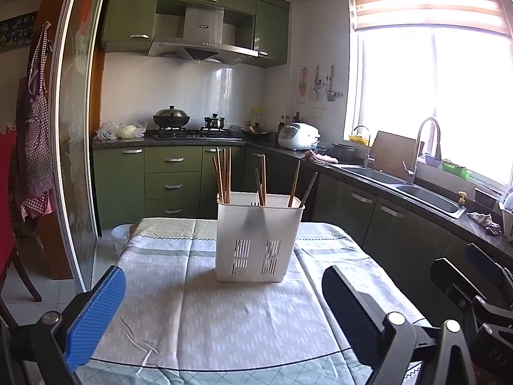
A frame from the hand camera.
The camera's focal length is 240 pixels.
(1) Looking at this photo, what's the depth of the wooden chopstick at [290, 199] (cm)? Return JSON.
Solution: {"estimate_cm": 42.0}
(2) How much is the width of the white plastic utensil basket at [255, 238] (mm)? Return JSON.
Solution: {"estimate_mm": 135}
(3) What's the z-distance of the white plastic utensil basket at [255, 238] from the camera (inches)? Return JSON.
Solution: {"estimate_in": 15.3}
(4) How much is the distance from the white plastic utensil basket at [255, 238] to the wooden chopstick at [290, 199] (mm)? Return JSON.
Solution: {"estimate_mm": 98}
